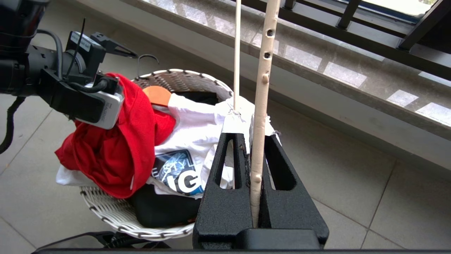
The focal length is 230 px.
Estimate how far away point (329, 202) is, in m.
0.697
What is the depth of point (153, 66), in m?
0.926
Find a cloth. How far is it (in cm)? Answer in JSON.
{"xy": [110, 153], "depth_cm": 40.1}
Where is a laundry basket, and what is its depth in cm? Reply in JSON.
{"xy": [179, 80], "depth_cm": 52.4}
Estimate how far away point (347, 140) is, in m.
0.736
